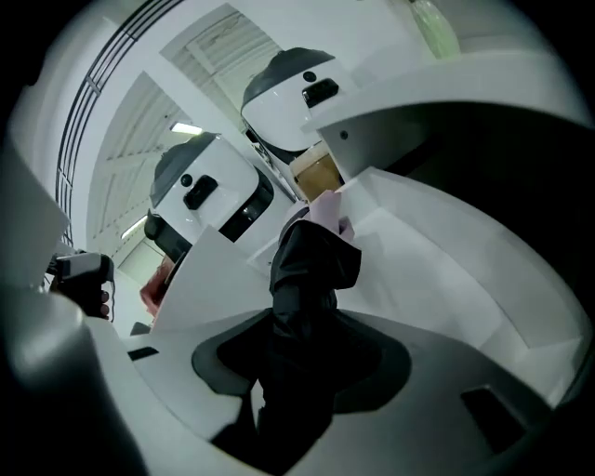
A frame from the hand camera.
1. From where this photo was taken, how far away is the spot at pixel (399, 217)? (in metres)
0.220 metres
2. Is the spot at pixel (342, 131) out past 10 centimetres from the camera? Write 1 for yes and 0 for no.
1
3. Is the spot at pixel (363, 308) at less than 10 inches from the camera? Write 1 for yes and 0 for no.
1
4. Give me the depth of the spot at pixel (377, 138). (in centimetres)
22.0 centimetres
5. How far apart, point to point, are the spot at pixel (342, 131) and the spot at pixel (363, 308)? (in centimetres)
29.2 centimetres
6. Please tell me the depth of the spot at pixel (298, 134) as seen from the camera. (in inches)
20.8 inches
